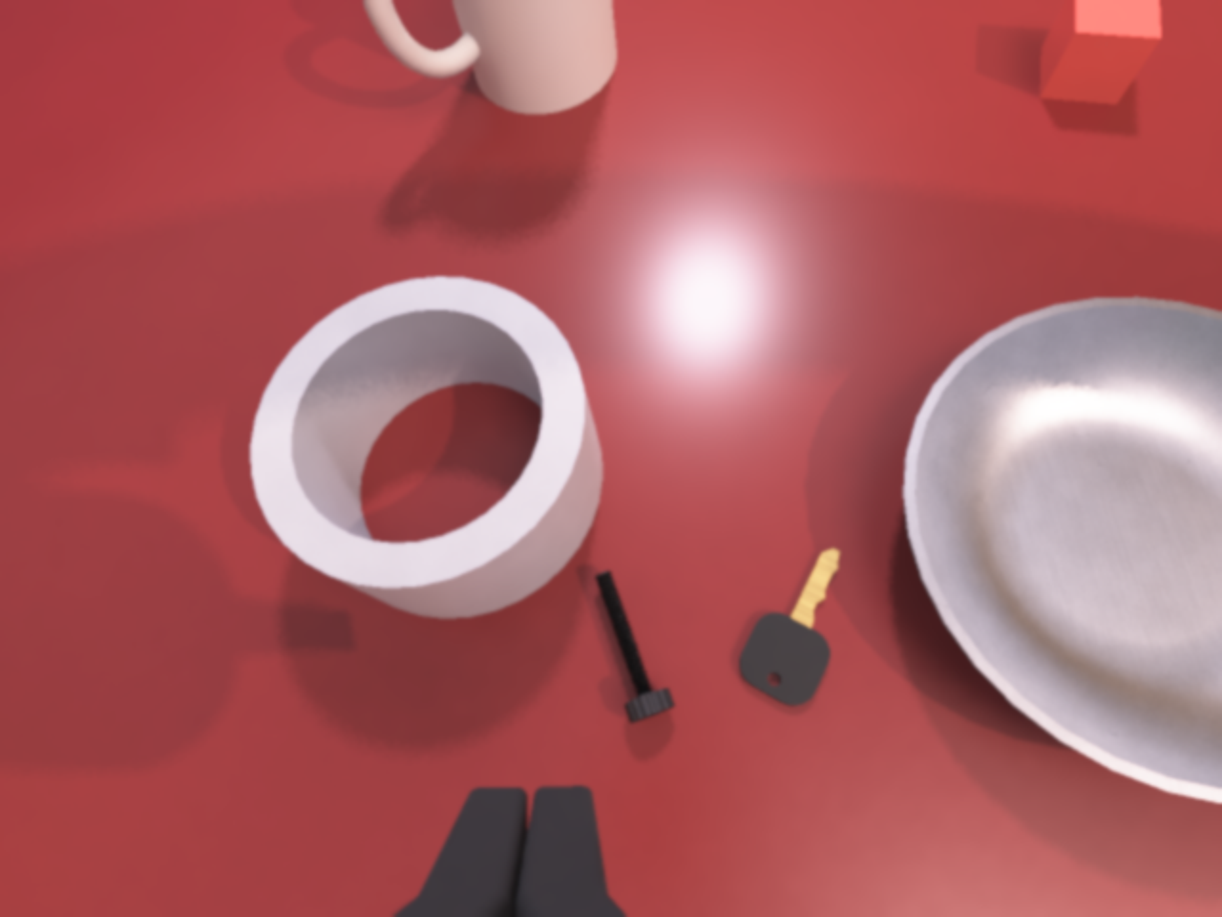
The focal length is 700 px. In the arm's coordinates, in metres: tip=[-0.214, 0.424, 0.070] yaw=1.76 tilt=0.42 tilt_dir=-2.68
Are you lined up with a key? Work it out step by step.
Key: at (791, 644)
Spot straight below the gripper: (600, 788)
Gap right in the picture ~ 0.059 m
Gap up in the picture ~ 0.040 m
Picture right, in the arm's axes = (cos(yaw), sin(yaw)) = (cos(1.76), sin(1.76)) = (-0.188, 0.982)
Picture up, in the arm's axes = (-sin(yaw), cos(yaw)) = (-0.982, -0.188)
Move = gap right * picture right + gap up * picture up = 0.059 * (-0.188, 0.982) + 0.040 * (-0.982, -0.188) = (-0.050, 0.050) m
Goal = tip + move = (-0.214, 0.424) + (-0.050, 0.050) = (-0.264, 0.474) m
Length of the move = sqrt((-0.050)**2 + 0.050**2) = 0.071 m
Lined up (within 0.02 m)? 0.071 >= 0.02, so no
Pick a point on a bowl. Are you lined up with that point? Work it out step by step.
Bowl: at (1085, 528)
Spot straight below the gripper: (600, 788)
Gap right in the picture ~ 0.153 m
Gap up in the picture ~ 0.072 m
Picture right, in the arm's axes = (cos(yaw), sin(yaw)) = (cos(1.76), sin(1.76)) = (-0.188, 0.982)
Picture up, in the arm's axes = (-sin(yaw), cos(yaw)) = (-0.982, -0.188)
Move = gap right * picture right + gap up * picture up = 0.153 * (-0.188, 0.982) + 0.072 * (-0.982, -0.188) = (-0.099, 0.137) m
Goal = tip + move = (-0.214, 0.424) + (-0.099, 0.137) = (-0.313, 0.561) m
Length of the move = sqrt((-0.099)**2 + 0.137**2) = 0.169 m
Lined up (within 0.02 m)? 0.169 >= 0.02, so no
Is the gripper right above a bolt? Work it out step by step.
Bolt: at (632, 656)
Spot straight below the gripper: (600, 788)
Gap right in the picture ~ 0.011 m
Gap up in the picture ~ 0.037 m
Picture right, in the arm's axes = (cos(yaw), sin(yaw)) = (cos(1.76), sin(1.76)) = (-0.188, 0.982)
Picture up, in the arm's axes = (-sin(yaw), cos(yaw)) = (-0.982, -0.188)
Move = gap right * picture right + gap up * picture up = 0.011 * (-0.188, 0.982) + 0.037 * (-0.982, -0.188) = (-0.038, 0.004) m
Goal = tip + move = (-0.214, 0.424) + (-0.038, 0.004) = (-0.252, 0.428) m
Length of the move = sqrt((-0.038)**2 + 0.004**2) = 0.038 m
Lined up (within 0.02 m)? 0.038 >= 0.02, so no
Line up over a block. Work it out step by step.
Block: at (1098, 48)
Spot straight below the gripper: (600, 788)
Gap right in the picture ~ 0.196 m
Gap up in the picture ~ 0.254 m
Picture right, in the arm's axes = (cos(yaw), sin(yaw)) = (cos(1.76), sin(1.76)) = (-0.188, 0.982)
Picture up, in the arm's axes = (-sin(yaw), cos(yaw)) = (-0.982, -0.188)
Move = gap right * picture right + gap up * picture up = 0.196 * (-0.188, 0.982) + 0.254 * (-0.982, -0.188) = (-0.286, 0.145) m
Goal = tip + move = (-0.214, 0.424) + (-0.286, 0.145) = (-0.500, 0.569) m
Length of the move = sqrt((-0.286)**2 + 0.145**2) = 0.321 m
Lined up before the move (within 0.02 m)? 0.321 >= 0.02, so no
